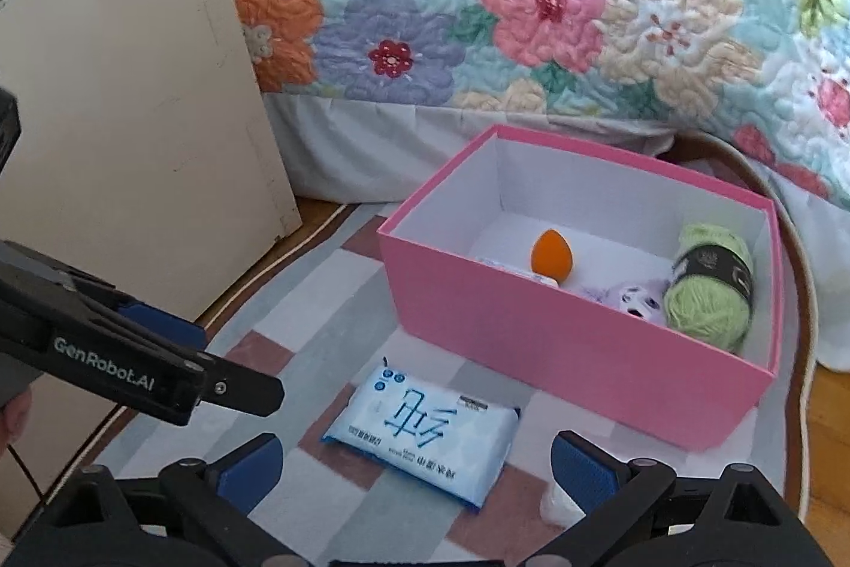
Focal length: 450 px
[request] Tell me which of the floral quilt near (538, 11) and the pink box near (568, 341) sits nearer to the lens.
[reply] the pink box
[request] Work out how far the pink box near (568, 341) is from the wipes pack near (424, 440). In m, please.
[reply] 0.117 m
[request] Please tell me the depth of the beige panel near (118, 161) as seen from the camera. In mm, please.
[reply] 300 mm
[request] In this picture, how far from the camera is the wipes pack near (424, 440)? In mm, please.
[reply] 300 mm
